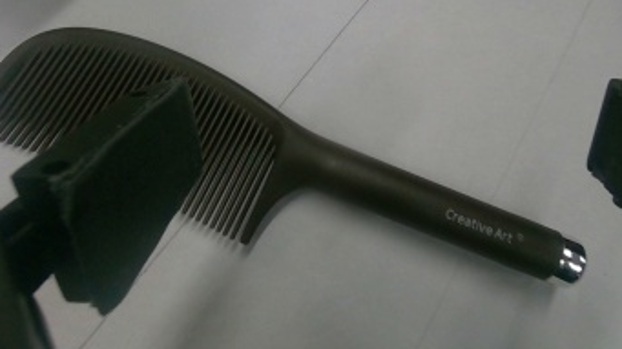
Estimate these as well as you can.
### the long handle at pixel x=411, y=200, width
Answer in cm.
1.7 cm

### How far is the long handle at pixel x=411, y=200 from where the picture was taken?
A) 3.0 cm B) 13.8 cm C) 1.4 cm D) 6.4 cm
B)

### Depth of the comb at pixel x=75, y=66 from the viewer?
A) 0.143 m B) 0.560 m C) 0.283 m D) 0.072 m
A)

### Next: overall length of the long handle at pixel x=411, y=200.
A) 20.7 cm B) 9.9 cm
B)

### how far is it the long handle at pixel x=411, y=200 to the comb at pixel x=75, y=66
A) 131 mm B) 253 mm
A)

